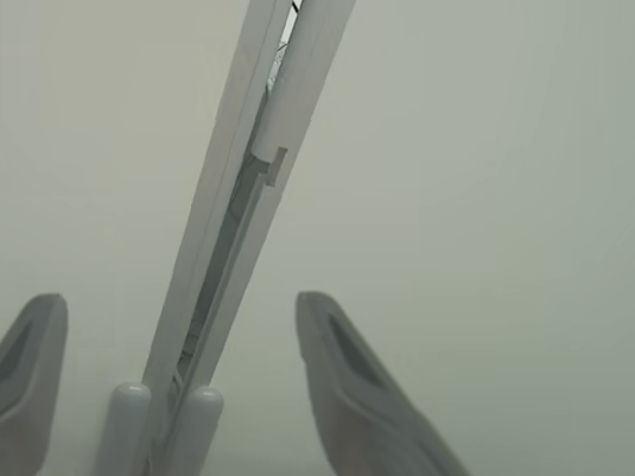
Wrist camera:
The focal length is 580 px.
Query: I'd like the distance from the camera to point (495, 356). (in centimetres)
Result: approx. 67.3 cm
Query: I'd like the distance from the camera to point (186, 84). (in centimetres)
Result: approx. 44.2 cm
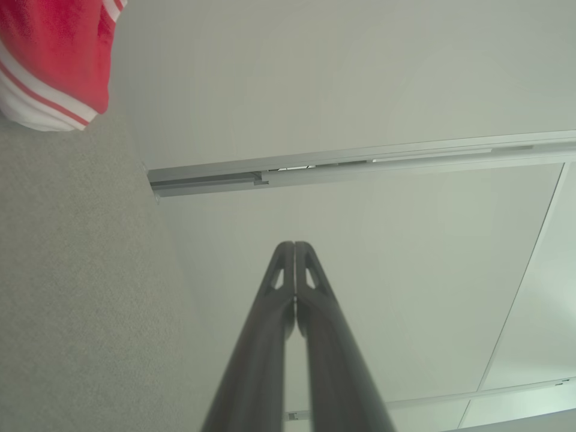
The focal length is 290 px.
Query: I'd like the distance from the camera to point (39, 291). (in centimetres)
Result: approx. 17.5 cm
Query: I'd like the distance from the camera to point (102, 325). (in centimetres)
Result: approx. 22.8 cm
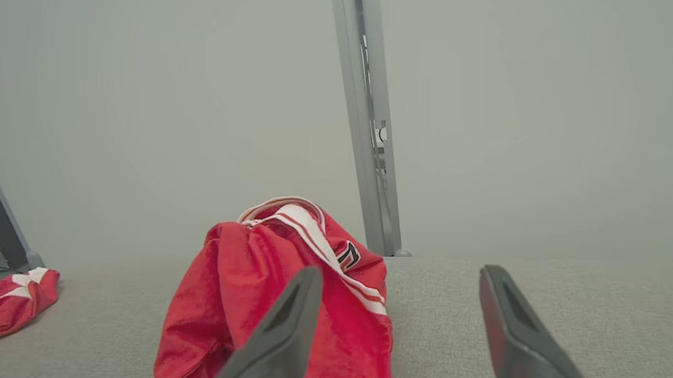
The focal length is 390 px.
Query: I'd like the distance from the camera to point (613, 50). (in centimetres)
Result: approx. 56.6 cm
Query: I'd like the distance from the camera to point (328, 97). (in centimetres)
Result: approx. 74.9 cm
